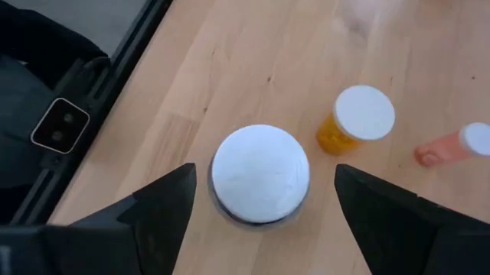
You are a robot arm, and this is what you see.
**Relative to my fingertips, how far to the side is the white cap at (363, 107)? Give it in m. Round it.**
Right: 0.08 metres

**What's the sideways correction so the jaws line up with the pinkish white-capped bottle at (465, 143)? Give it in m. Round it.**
Right: 0.16 metres

